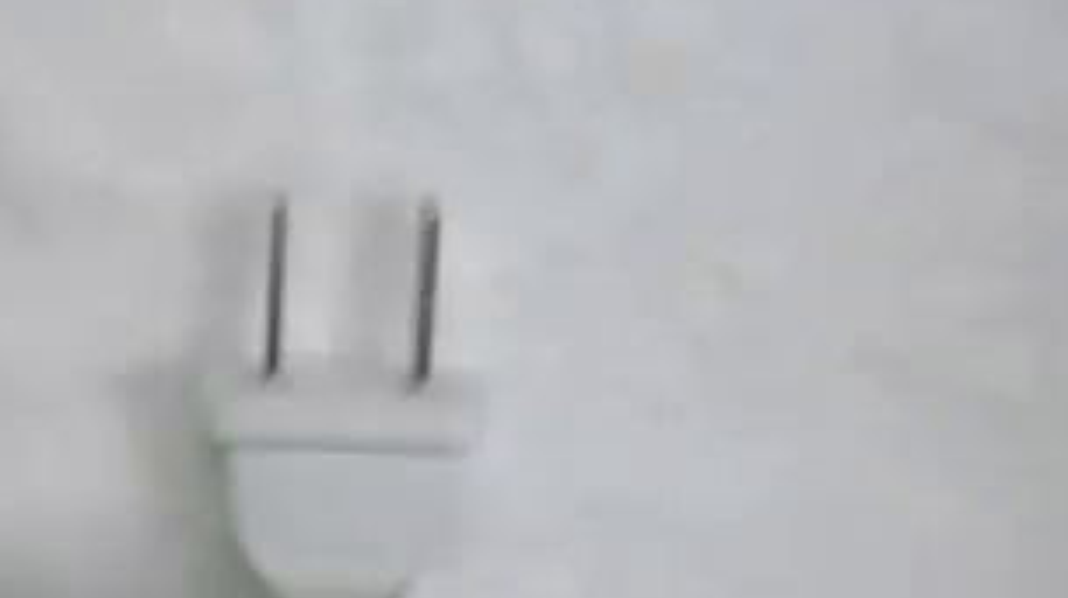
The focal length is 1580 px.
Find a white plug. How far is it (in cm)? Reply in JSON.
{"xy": [344, 463], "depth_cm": 14.2}
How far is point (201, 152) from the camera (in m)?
0.139
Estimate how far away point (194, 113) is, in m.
0.137
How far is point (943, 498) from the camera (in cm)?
16.0
